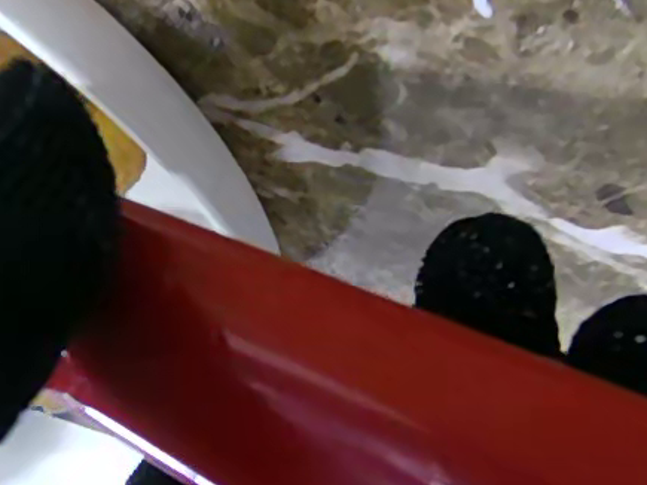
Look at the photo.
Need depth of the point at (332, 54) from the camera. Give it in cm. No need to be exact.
18 cm.
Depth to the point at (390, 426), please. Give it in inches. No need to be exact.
3 in.
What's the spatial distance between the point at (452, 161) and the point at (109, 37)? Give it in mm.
81 mm.
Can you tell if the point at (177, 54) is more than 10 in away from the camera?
No.
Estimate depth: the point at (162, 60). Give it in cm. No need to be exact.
20 cm.
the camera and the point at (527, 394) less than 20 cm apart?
Yes.
